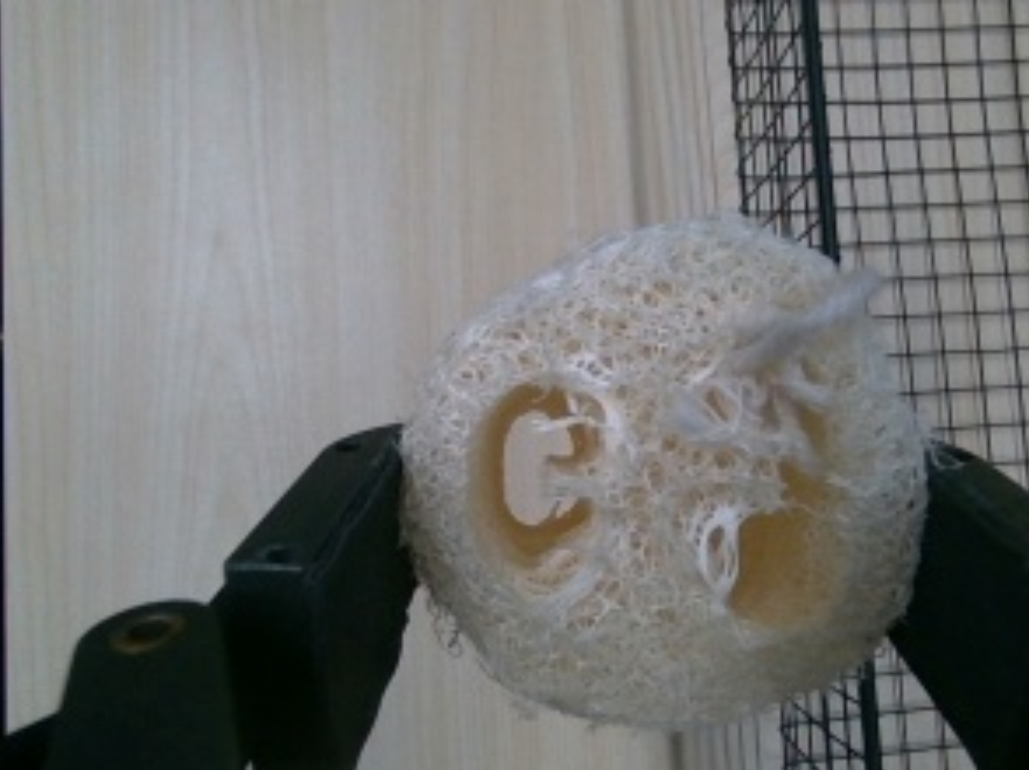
To grasp the pale loofah sponge, what opening width is needed (millimetres)?

Best guess: 54 millimetres.

